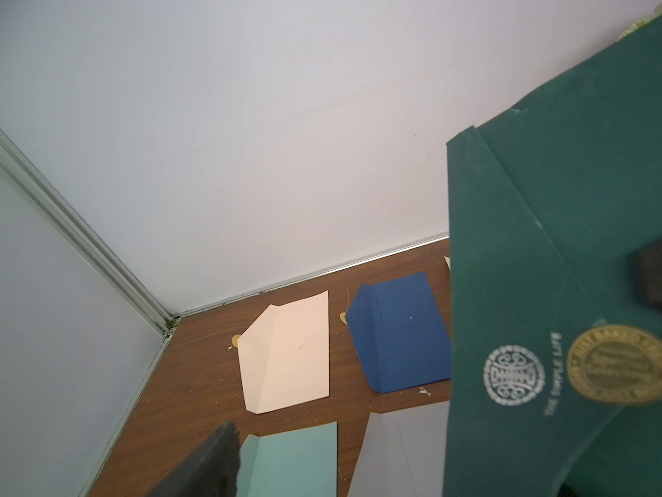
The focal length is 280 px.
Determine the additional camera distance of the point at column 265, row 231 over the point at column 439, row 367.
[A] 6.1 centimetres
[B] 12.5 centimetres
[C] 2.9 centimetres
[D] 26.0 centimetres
D
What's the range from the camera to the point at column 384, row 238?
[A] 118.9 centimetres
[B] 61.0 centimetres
B
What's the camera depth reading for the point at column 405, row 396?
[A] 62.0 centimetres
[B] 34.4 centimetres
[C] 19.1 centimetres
B
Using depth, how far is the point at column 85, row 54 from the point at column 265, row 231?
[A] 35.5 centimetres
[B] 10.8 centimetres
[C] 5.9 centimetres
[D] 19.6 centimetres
A
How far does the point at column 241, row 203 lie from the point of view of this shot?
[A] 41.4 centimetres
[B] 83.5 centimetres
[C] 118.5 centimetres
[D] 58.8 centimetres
D
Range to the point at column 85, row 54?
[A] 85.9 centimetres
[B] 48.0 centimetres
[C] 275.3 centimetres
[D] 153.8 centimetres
B
